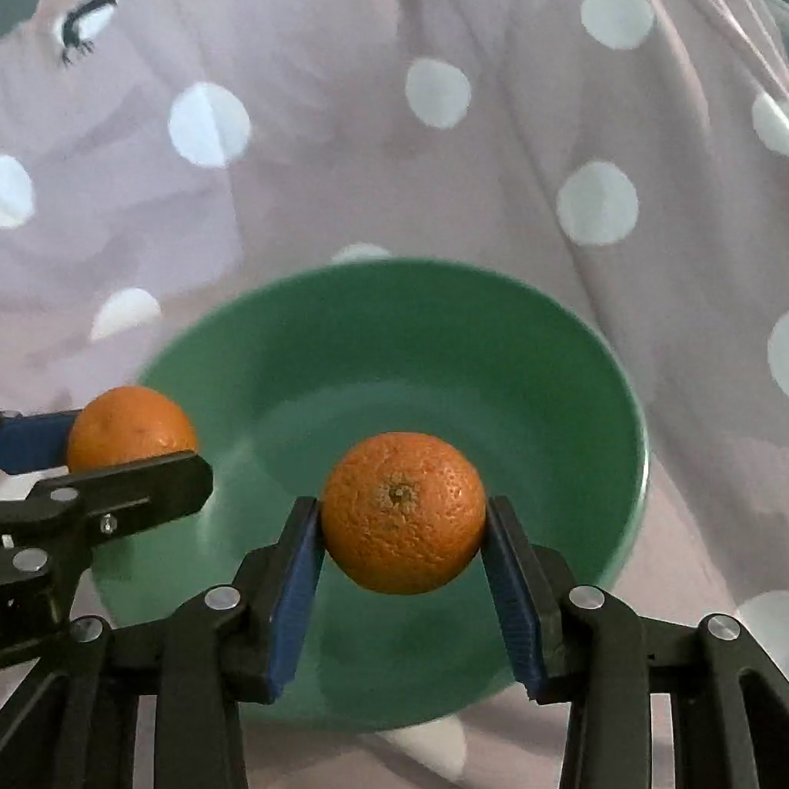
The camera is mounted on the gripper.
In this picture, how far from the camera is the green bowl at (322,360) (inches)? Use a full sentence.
The green bowl at (322,360) appears at a camera distance of 10 inches.
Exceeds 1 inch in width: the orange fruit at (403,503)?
yes
